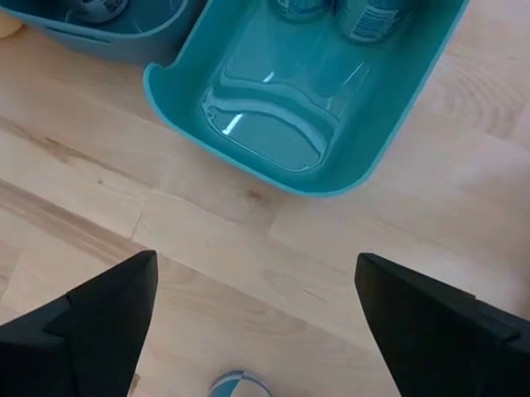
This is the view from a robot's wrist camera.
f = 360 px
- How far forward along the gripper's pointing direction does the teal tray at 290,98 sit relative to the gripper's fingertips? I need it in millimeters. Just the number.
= 195
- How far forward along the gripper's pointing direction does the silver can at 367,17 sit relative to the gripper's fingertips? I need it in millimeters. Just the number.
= 178
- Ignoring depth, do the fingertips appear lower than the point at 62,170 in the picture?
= yes
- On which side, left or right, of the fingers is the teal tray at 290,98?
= right
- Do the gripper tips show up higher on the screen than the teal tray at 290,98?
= no
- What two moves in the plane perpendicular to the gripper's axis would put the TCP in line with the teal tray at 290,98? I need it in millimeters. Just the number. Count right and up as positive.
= 41, 32
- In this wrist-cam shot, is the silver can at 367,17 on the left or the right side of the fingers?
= right
